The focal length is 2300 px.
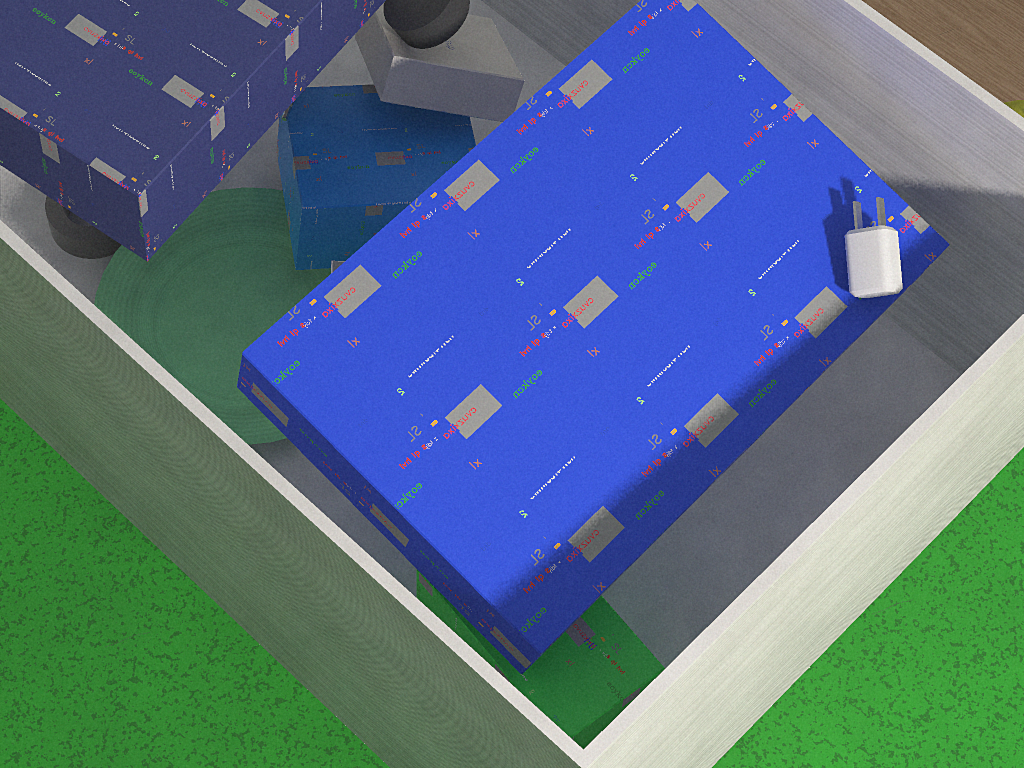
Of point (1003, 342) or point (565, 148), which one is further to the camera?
point (565, 148)

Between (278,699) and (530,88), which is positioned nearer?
(278,699)

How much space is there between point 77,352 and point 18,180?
0.280 meters

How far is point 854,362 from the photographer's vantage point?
4.304 feet

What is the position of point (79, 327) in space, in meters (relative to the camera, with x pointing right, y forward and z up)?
(-0.203, 1.077, 0.026)

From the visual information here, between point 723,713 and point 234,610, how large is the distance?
269mm

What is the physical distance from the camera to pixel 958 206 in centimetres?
120.8

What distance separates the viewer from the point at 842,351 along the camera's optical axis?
1.147 meters

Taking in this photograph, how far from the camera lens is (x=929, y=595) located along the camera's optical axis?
124.4cm

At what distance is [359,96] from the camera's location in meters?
1.311

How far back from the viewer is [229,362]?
1293 mm

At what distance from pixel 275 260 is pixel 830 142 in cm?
33.8

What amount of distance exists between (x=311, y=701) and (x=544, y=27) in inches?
17.68

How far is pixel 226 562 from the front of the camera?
1.158 meters

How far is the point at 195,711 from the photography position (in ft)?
3.923

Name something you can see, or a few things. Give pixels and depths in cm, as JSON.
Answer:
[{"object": "charger", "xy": [873, 256], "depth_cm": 113.8}]

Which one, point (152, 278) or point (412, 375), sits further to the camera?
point (152, 278)

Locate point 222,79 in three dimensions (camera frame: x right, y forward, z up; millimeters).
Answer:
(-147, 1164, 154)
